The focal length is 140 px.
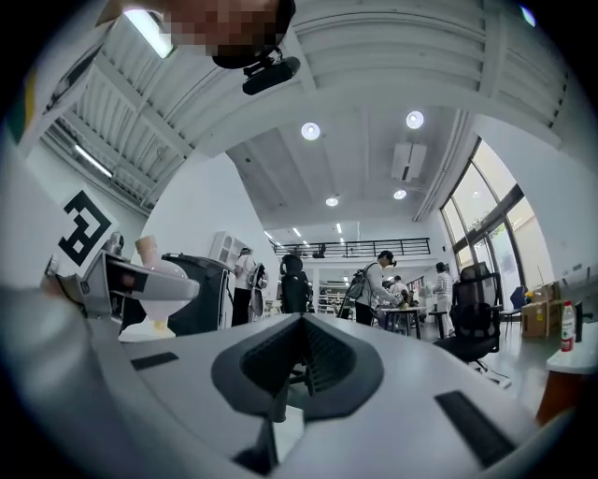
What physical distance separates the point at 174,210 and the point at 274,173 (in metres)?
5.224

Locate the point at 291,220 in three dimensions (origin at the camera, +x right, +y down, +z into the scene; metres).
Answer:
(-0.583, -1.234, 7.372)

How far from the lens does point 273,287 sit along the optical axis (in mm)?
4414

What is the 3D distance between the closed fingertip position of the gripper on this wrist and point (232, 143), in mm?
1901

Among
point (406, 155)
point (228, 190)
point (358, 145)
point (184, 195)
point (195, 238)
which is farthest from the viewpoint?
point (358, 145)

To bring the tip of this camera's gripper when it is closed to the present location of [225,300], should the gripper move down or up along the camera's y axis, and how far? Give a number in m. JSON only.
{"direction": "down", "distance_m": 0.501}

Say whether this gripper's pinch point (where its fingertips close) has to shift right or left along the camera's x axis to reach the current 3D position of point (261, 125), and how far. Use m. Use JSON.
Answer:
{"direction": "left", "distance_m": 0.415}

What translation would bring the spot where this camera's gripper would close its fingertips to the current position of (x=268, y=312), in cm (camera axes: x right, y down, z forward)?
(-94.5, 188.5, 364.2)

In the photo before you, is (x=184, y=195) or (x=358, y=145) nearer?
(x=184, y=195)

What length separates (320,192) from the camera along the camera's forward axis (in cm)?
654.8

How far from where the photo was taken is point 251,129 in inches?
48.12

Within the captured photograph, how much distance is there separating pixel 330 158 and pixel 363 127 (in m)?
1.695

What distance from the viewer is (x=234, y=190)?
9.615ft

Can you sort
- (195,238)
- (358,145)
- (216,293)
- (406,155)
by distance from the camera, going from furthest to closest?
(358,145)
(406,155)
(195,238)
(216,293)

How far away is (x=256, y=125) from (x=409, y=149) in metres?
4.693

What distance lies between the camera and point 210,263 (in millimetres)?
1106

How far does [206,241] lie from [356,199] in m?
6.425

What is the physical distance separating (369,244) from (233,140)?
6199mm

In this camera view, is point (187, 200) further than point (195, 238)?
No

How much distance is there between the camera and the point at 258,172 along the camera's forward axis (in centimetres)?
580.7

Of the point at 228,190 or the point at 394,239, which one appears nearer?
the point at 228,190

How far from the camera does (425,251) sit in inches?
193.55

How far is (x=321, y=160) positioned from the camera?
16.791ft

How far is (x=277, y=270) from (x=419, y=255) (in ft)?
18.971

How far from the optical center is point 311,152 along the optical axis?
192.50 inches

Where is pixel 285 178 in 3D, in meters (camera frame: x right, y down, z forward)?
(-0.761, -2.992, 6.098)

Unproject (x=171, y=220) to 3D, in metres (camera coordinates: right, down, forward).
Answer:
(-1.631, -0.293, 1.387)
